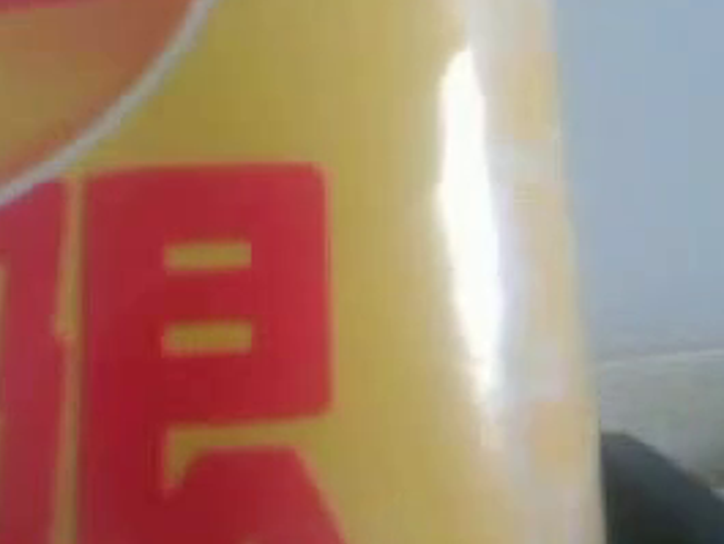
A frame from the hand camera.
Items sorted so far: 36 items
Q: point (504, 515) further than 10cm from cam
A: No
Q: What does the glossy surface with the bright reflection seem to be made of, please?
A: Glossy plastic, by the look of it
Q: Find the depth of the can @ (151, 299). Round it.
A: ~7cm
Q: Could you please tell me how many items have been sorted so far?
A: 36 items
Q: the depth at point (86, 296)? Round it.
A: ~7cm
Q: What depth does the camera see point (200, 184) at? Round it.
A: ~8cm
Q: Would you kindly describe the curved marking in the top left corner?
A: A pale, whitish curved outline
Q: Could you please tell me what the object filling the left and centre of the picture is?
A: It looks like a shiny yellow package with large red lettering.
